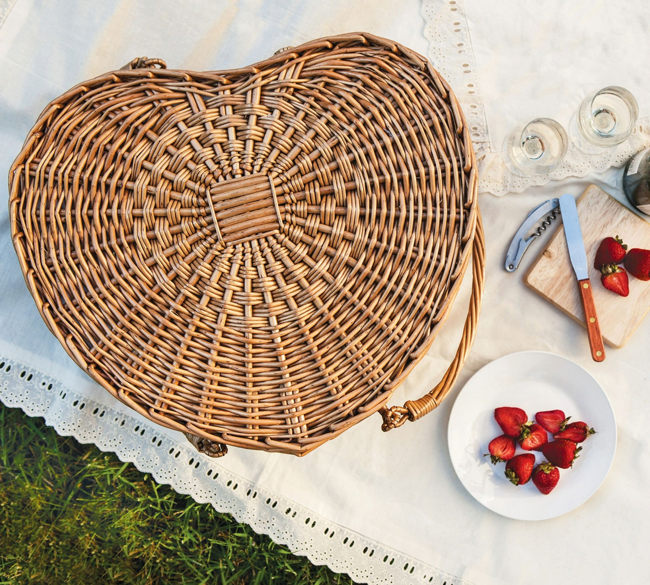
how far apart the heart-shaped wicker basket @ (x=253, y=238) and the red strawberry @ (x=575, y=432)
No need to be exact. Answer in a sentence.
The straight-line distance between the heart-shaped wicker basket @ (x=253, y=238) and the red strawberry @ (x=575, y=432) is 45 cm.
I need to know if the red strawberry @ (x=575, y=432) is closer than 100 cm to the camera.
yep
Could you tell me how far apart the knife with wooden handle @ (x=581, y=273) and the white ceramic plate @ (x=532, y=397) really are? No need to be exact. Answer in a sentence.
The white ceramic plate @ (x=532, y=397) lies at a distance from the knife with wooden handle @ (x=581, y=273) of about 16 cm.
Guess how far the white ceramic plate @ (x=532, y=397) is from the lens. No need to be exact. Answer in a sentence.
By my estimate, the white ceramic plate @ (x=532, y=397) is 84 cm from the camera.
Which sits in front relative to the camera, the point at (x=595, y=469) or the heart-shaped wicker basket @ (x=253, y=238)? Answer in a sentence.
Weighing the point at (x=595, y=469) against the heart-shaped wicker basket @ (x=253, y=238) for camera distance, the nearer is the heart-shaped wicker basket @ (x=253, y=238).
Find the depth of the wine glass @ (x=537, y=146). No need to be exact. Answer in a sentence.
The wine glass @ (x=537, y=146) sits 83 cm from the camera.
What's the camera depth reading for the knife with wooden handle @ (x=581, y=273)? No need to be exact. Answer in a sentence.
The knife with wooden handle @ (x=581, y=273) has a depth from the camera of 82 cm.
depth of the point at (x=603, y=319)
No need to be exact. Answer in a sentence.
Relative to the camera, the point at (x=603, y=319) sits at a depth of 83 cm.
